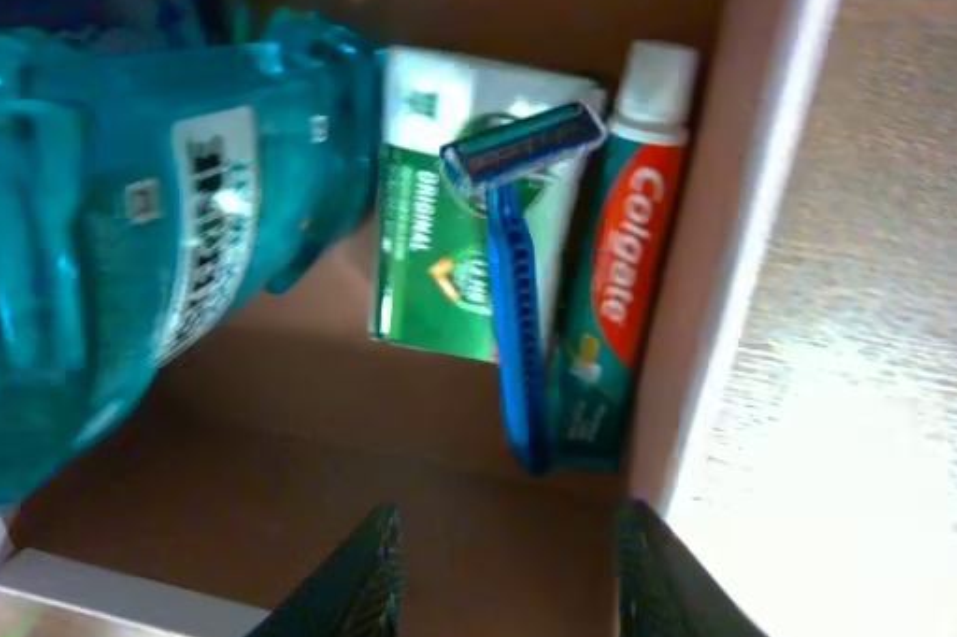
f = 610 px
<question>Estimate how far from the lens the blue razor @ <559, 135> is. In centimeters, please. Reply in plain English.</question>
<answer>That's 14.9 centimetres.</answer>
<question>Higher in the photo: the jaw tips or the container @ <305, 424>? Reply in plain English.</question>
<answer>In the photo, the container @ <305, 424> appears higher than the jaw tips.</answer>
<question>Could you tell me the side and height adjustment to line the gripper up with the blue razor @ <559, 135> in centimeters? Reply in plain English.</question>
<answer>1.6 centimetres right and 4.9 centimetres up, then it's aligned.</answer>
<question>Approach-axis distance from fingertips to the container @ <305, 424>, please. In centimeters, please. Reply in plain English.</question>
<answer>Roughly 13.4 centimetres.</answer>
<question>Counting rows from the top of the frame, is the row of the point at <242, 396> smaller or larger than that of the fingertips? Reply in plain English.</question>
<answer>The row number is smaller for the point at <242, 396>.</answer>
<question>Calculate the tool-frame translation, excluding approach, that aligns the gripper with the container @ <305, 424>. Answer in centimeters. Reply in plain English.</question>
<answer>Aligning the claw with the container @ <305, 424> in gripper coordinates takes 7.8 centimetres left and 7.3 centimetres down.</answer>
